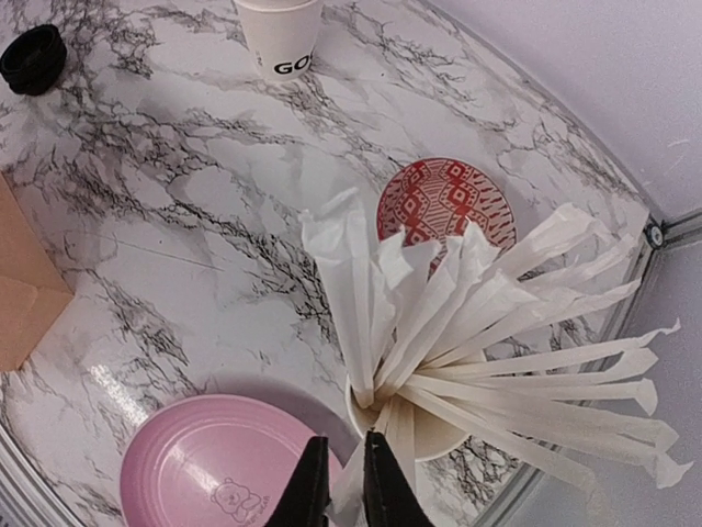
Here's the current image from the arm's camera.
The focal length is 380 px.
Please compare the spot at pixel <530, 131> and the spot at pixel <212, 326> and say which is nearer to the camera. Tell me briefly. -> Should be the spot at pixel <212, 326>.
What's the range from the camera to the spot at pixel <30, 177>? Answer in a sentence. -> That's 12.4in.
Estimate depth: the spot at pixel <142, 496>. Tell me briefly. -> Maybe 10.1in.
